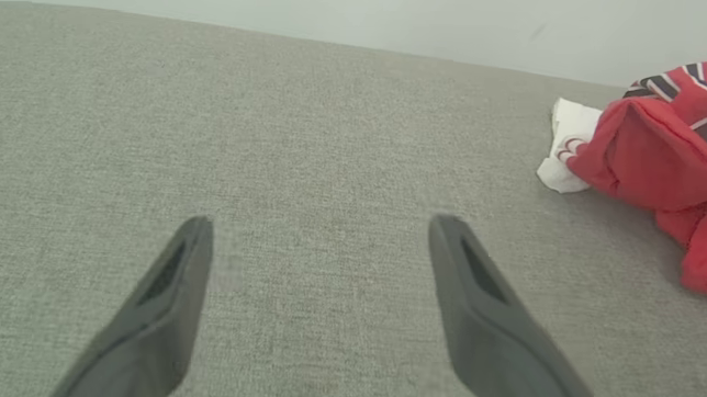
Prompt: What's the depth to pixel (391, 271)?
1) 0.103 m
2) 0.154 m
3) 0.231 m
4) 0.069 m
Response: 3

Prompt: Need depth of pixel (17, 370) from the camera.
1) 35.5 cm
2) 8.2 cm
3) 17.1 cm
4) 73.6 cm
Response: 3

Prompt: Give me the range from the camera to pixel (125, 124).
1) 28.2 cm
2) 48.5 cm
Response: 1

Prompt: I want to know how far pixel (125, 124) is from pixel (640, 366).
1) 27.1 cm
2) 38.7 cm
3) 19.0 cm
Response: 1

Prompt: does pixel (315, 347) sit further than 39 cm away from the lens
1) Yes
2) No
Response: 2

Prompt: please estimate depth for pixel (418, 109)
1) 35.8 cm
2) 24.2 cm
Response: 1

